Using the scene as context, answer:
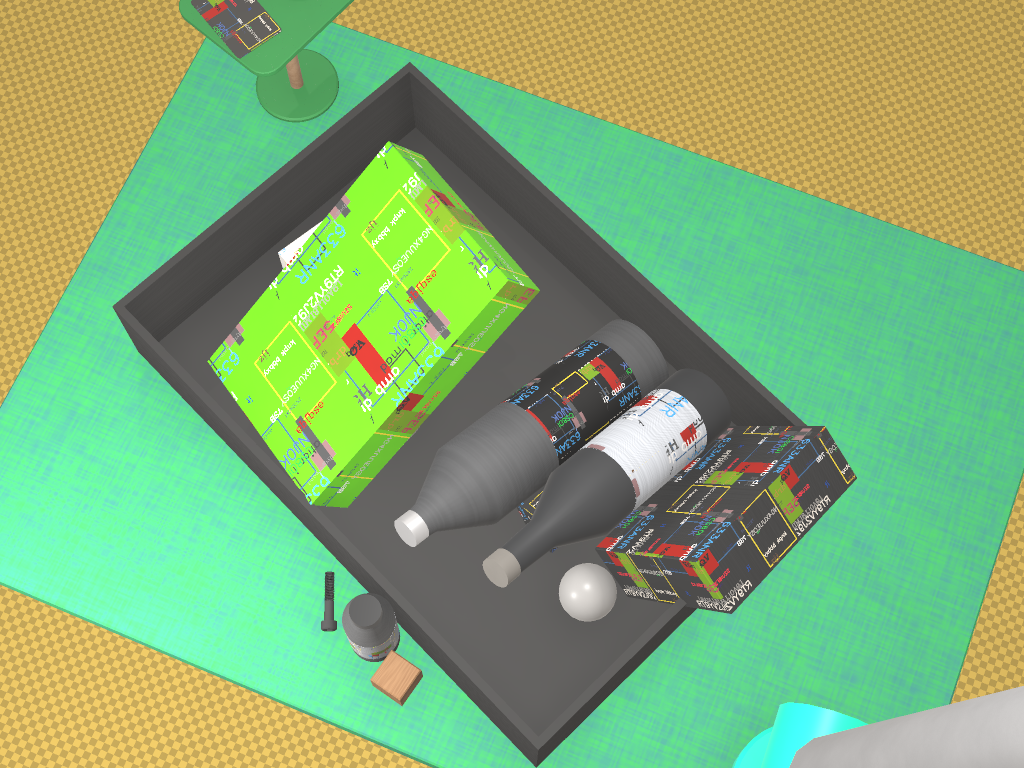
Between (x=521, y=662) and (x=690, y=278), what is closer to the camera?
(x=521, y=662)

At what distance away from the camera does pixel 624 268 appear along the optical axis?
1629mm

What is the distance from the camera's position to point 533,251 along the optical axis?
1.76 metres

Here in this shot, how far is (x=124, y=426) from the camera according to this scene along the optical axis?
5.568 feet

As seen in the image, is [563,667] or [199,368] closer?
[563,667]

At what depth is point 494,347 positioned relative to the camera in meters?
1.73

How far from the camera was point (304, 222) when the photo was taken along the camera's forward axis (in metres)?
1.78

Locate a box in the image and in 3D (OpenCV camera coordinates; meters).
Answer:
(370, 326), at (-0.132, -0.054, 1.529)

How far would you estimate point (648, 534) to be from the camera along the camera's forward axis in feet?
5.05

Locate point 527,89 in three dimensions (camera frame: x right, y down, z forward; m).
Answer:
(0.024, -0.464, 2.583)

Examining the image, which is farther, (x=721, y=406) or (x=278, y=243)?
(x=278, y=243)

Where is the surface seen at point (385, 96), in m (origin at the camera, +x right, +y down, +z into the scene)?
(-0.132, -0.300, 1.709)

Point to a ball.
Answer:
(587, 592)

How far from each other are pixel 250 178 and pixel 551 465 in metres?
0.52

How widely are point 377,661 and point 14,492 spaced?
414 millimetres

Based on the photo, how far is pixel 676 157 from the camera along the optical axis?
1.81 m

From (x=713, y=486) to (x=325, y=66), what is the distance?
0.67 meters

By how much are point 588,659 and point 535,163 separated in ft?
1.81

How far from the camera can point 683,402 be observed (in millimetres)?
1553
